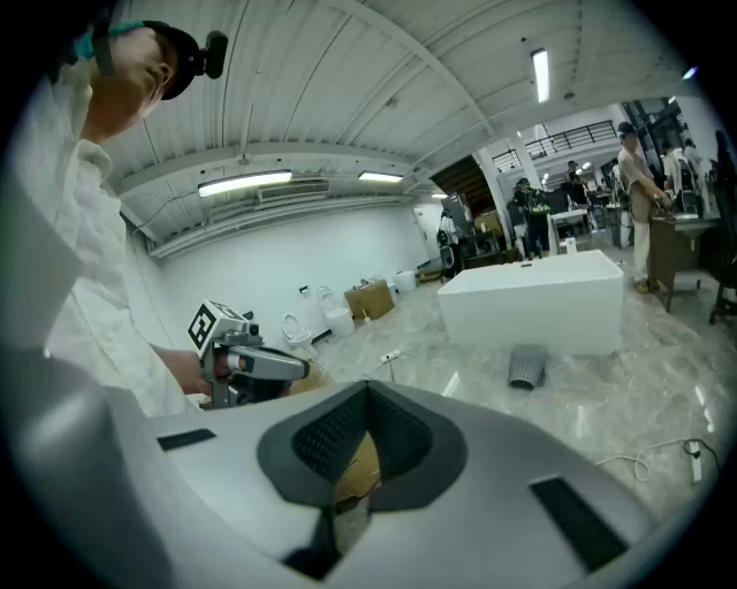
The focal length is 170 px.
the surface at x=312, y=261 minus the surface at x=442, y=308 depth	6 ft
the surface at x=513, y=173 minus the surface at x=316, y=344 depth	2 ft
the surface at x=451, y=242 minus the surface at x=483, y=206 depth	-3 ft
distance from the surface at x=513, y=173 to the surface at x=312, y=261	20 ft
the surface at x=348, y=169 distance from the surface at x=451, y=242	8 ft
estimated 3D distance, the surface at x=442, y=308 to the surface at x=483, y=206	16 ft
